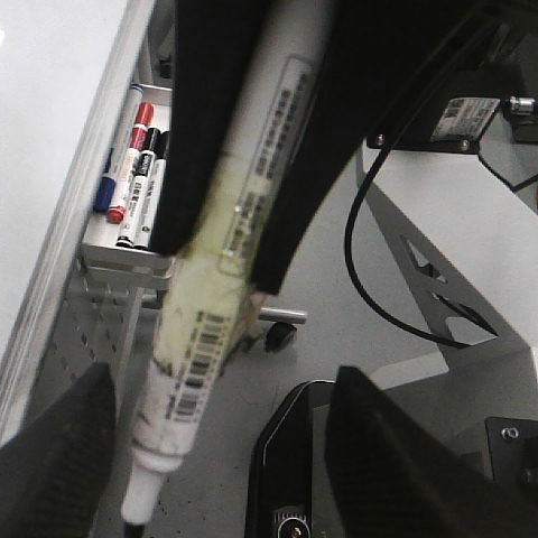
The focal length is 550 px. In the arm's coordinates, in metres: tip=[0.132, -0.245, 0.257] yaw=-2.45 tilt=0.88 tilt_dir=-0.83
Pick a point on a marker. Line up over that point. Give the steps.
Marker: at (201, 335)
Spot straight below the gripper: (223, 403)
Offset right in the picture: about -0.004 m
Offset up in the picture: about 0.007 m
Picture right, in the arm's axes = (cos(yaw), sin(yaw)) = (cos(-2.45), sin(-2.45)) = (-0.770, -0.638)
Picture up, in the arm's axes = (-sin(yaw), cos(yaw)) = (0.638, -0.770)
Move = offset right * picture right + offset up * picture up = -0.004 * (-0.770, -0.638) + 0.007 * (0.638, -0.770) = (0.008, -0.003) m
Target = tip + move = (0.132, -0.245) + (0.008, -0.003) = (0.140, -0.248) m
Distance to move = sqrt(0.008^2 + (-0.003)^2) = 0.009 m
Lined up before the move (within 0.02 m)? 0.009 < 0.02, so yes
